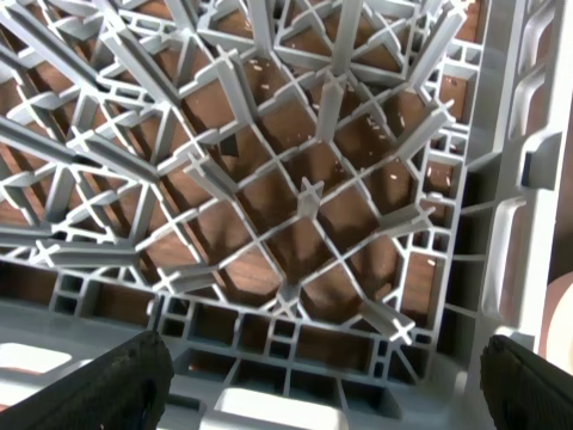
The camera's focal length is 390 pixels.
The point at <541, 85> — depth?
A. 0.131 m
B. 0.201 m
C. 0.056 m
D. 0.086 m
B
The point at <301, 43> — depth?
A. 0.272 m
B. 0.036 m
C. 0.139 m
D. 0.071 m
A
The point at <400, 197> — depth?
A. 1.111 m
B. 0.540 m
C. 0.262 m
C
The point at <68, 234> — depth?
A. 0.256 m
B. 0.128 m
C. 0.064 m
A
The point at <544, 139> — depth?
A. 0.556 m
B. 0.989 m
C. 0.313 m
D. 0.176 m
D
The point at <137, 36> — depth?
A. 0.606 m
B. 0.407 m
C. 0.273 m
C
